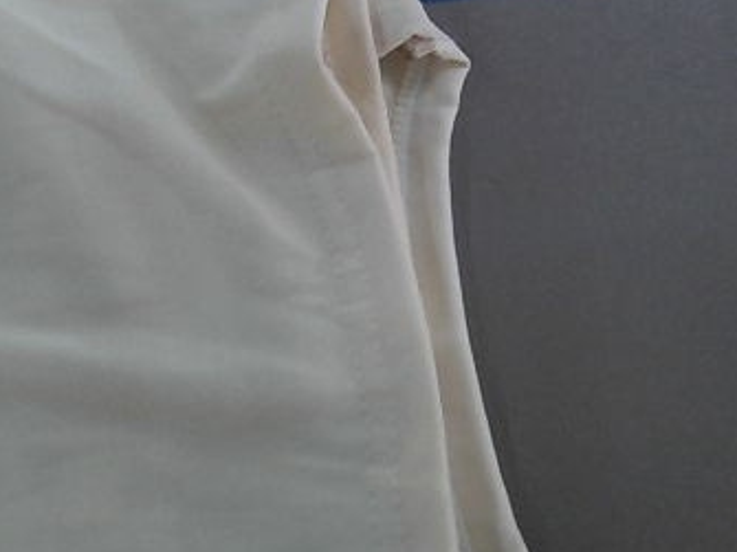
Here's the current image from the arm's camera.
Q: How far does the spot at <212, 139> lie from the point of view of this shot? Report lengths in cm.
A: Its depth is about 26.1 cm.
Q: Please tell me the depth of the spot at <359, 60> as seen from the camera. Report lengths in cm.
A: 26.0 cm or so.
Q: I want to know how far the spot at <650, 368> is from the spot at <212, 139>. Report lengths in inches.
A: Roughly 4.8 in.
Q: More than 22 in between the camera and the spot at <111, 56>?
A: no
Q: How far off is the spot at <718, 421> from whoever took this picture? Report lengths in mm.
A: Roughly 236 mm.
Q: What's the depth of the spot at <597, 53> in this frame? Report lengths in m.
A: I'd say 0.267 m.
